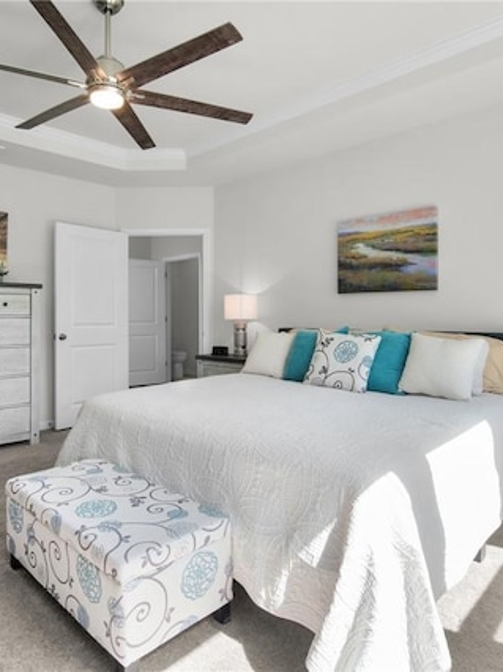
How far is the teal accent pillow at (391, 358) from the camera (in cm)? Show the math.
Opposite edges: (395, 331), (383, 393)
True size ≈ 37.0 cm
Size in the image = √((395 - 383)² + (393 - 331)²) = 63 px
Focal length ≈ 480 px
Distance from the camera = focal length · true size / size in the image = 480 · 37.0 / 63 = 281.9 cm
